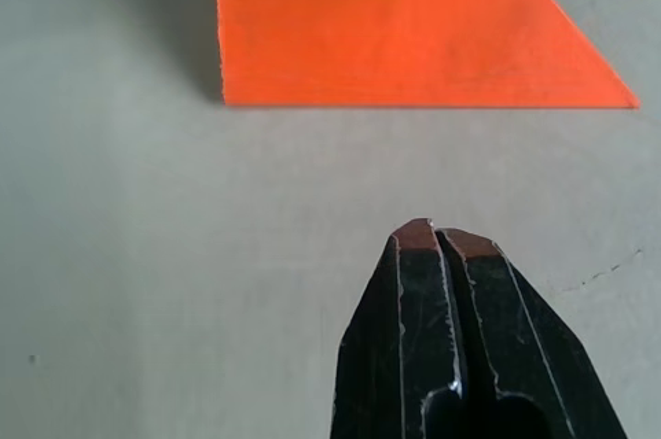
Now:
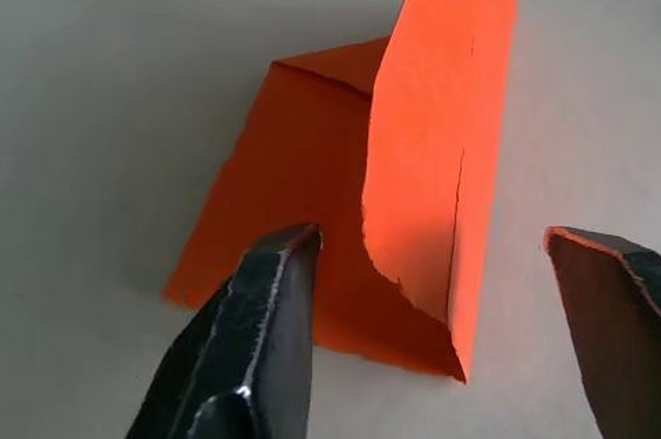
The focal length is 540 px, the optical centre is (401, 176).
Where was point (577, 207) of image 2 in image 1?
out of view
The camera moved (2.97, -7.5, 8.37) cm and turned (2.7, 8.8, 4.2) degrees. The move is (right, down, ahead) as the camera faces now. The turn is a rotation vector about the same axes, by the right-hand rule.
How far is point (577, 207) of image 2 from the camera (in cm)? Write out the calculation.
In image 1: out of view, so can't triangulate
Depth by eye ≈ 16.6 cm
